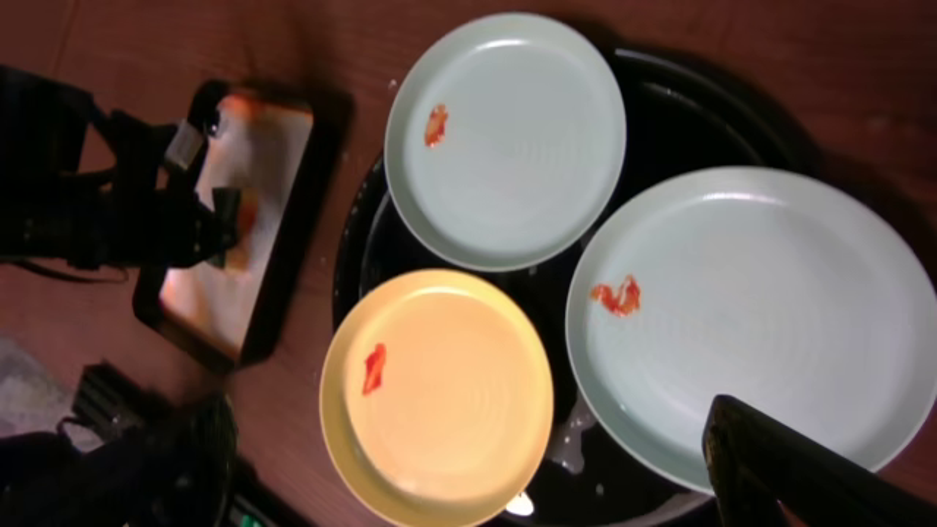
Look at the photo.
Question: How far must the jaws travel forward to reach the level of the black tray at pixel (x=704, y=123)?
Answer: 25.4 cm

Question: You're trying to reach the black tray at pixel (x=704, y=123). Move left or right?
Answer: right

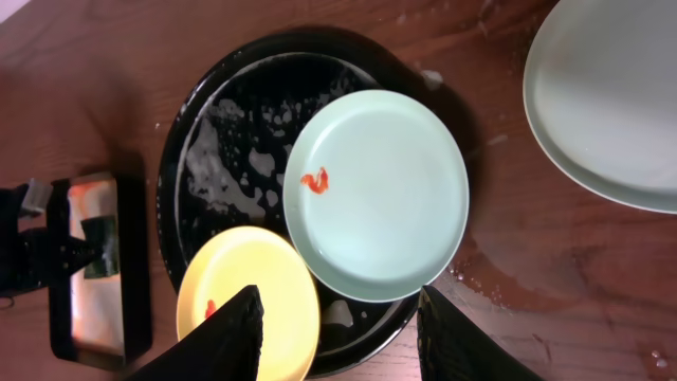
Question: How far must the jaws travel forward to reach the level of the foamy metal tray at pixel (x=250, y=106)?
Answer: 33.3 cm

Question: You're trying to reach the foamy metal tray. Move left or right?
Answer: left

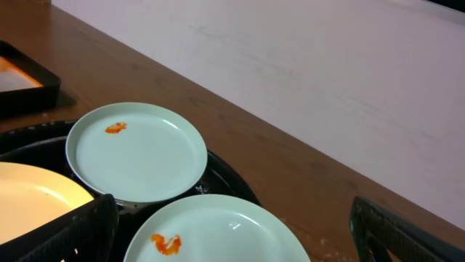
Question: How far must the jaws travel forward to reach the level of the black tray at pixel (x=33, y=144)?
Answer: 18.9 cm

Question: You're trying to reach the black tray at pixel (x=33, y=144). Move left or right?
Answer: left

